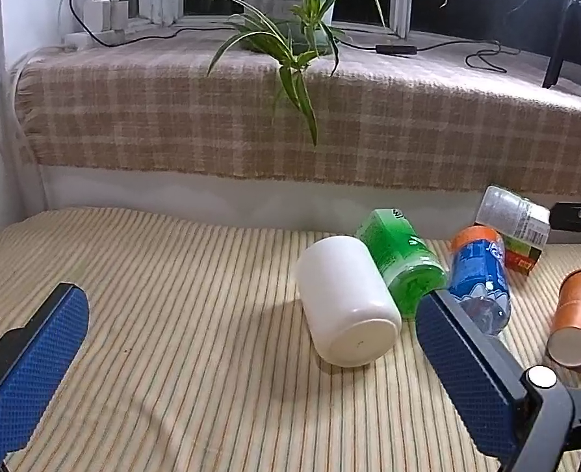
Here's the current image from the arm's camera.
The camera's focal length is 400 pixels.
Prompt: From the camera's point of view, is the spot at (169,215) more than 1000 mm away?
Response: no

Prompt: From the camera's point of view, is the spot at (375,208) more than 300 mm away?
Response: yes

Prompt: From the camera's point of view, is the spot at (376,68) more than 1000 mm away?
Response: no

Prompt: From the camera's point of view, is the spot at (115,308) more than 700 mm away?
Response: no

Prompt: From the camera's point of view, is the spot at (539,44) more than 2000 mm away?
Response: no

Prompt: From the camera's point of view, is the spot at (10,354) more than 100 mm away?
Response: no

